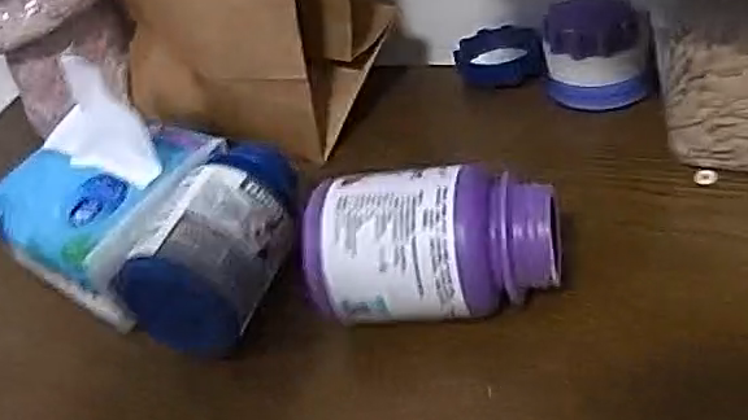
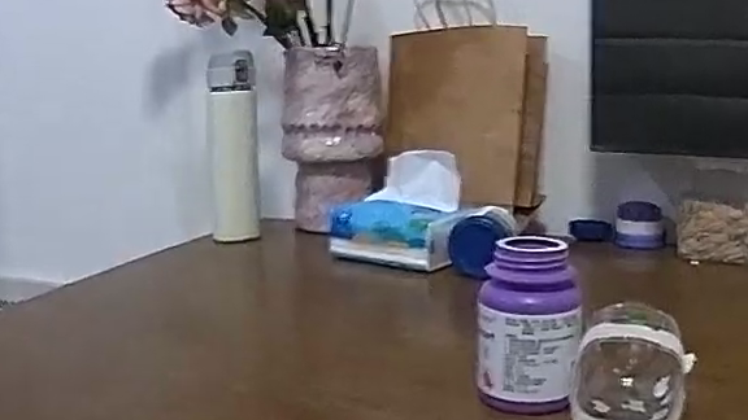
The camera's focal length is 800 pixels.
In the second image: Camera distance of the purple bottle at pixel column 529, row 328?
0.465 m

